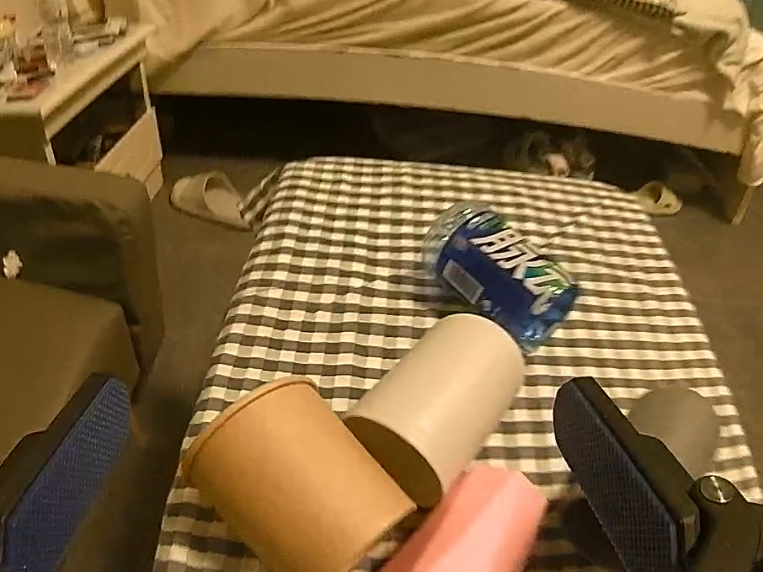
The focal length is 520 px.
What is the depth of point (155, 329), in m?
0.770
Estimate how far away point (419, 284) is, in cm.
41.0
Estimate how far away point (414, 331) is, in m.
0.368
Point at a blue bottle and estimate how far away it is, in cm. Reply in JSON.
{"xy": [478, 253], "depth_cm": 34.9}
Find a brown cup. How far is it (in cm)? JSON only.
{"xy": [277, 463], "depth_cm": 21.1}
